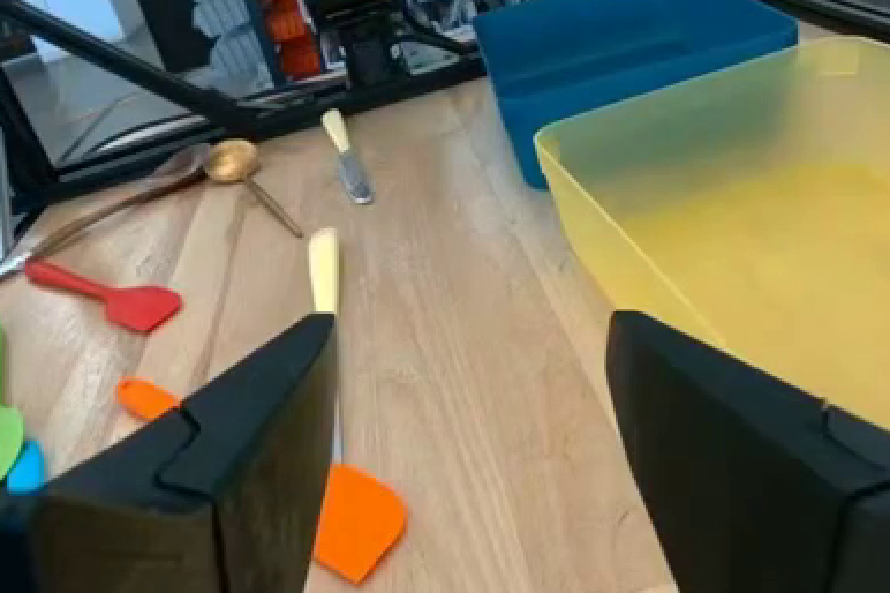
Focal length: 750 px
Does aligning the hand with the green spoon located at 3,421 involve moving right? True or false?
false
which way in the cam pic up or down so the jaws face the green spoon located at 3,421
down
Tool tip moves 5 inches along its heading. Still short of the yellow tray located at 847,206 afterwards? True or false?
true
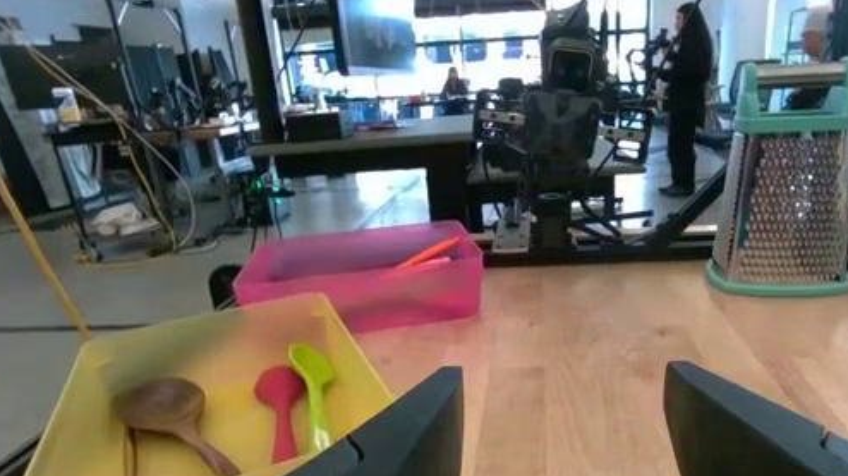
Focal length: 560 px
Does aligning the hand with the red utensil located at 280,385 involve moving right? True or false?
false
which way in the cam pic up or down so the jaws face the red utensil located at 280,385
down
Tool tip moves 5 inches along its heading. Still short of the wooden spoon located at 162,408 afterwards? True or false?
true
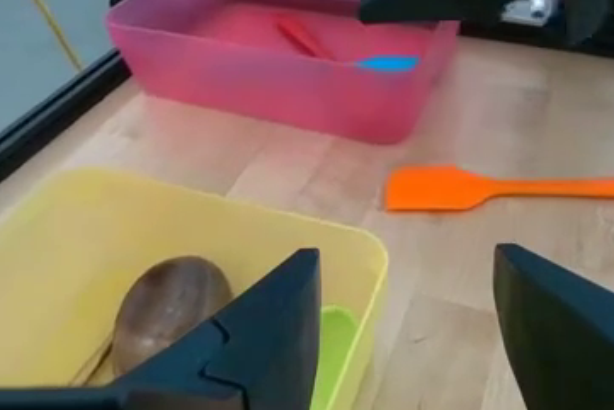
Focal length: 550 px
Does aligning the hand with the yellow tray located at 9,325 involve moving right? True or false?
false
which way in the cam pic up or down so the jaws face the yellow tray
down
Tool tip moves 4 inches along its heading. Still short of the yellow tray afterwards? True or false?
true
